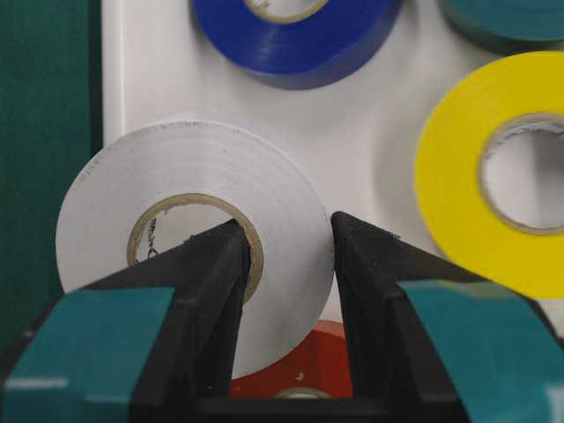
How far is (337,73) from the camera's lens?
0.640ft

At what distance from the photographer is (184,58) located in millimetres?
223

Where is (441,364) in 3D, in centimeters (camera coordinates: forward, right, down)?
(6.6, 2.0, 1.8)

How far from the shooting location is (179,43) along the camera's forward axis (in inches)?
8.81

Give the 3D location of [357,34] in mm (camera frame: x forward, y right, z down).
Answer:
(182, 27, -56)

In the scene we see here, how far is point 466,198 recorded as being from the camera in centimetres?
16.8

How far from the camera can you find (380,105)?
19.8 centimetres

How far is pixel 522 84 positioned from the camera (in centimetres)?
16.5

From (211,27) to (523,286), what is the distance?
0.443 ft

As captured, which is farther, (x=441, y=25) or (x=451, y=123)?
(x=441, y=25)

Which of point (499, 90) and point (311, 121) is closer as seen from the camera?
point (499, 90)

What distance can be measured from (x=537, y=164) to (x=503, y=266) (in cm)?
3.9

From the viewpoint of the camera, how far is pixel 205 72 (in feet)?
0.720

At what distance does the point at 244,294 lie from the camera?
13.5 centimetres

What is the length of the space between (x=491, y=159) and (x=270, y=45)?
0.274ft

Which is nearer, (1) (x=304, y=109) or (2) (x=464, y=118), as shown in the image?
(2) (x=464, y=118)

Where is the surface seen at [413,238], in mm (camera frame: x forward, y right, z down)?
(192, 48, 10)

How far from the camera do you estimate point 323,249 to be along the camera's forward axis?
0.134 m

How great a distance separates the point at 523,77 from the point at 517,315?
0.117 metres

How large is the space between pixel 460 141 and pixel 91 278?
11.3cm

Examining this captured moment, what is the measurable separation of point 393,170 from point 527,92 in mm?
50
